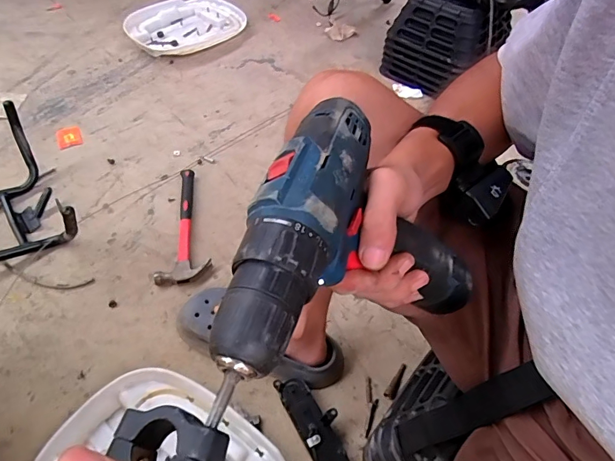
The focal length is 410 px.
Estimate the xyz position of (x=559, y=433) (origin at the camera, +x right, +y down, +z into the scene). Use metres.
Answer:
(0.191, 0.154, 0.322)

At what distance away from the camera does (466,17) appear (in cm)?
98.9

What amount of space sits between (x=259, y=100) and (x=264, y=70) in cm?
14.6

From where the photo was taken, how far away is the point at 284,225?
0.675 feet

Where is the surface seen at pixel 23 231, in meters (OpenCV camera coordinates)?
(-0.538, 0.001, 0.774)

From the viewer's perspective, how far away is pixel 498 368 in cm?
37.3

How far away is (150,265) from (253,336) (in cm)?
64.5

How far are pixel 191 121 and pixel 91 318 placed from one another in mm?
523

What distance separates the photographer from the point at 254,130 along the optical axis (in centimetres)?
100.4

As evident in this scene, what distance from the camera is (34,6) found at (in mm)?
1241

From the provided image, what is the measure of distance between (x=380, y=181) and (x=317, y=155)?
1.96 inches

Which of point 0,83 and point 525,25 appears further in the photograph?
point 0,83

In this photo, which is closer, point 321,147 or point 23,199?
point 321,147

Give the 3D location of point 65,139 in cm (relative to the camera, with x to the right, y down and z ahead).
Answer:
(-56.0, -21.2, 93.5)

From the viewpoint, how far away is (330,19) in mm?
1359

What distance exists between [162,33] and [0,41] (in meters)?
0.44

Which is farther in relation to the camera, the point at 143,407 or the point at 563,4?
the point at 143,407

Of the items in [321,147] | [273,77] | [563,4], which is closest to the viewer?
[321,147]

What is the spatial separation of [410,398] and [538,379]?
22.8 cm

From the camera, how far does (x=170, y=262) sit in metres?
0.77

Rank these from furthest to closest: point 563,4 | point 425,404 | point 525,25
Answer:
point 425,404 → point 525,25 → point 563,4

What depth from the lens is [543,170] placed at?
0.30m

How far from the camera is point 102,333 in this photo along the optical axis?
68.5 centimetres
